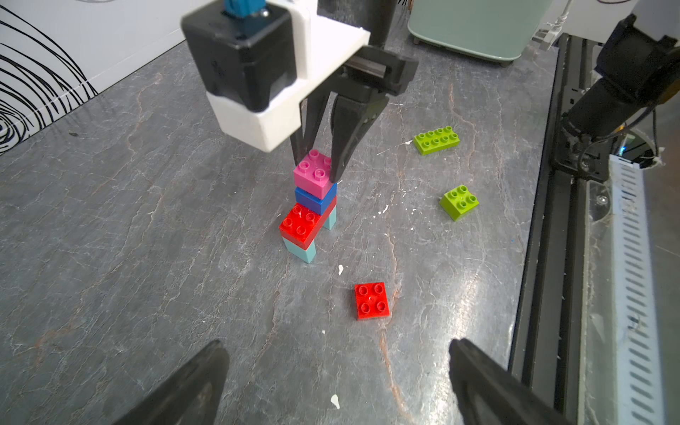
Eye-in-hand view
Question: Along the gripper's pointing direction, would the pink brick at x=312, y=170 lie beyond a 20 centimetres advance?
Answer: no

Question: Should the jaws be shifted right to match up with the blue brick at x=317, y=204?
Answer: no

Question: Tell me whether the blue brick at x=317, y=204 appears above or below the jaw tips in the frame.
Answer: above

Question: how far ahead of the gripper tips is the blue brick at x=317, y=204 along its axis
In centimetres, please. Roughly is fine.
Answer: 15

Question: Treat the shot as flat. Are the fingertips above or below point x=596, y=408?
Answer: above

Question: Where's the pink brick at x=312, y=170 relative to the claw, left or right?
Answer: left

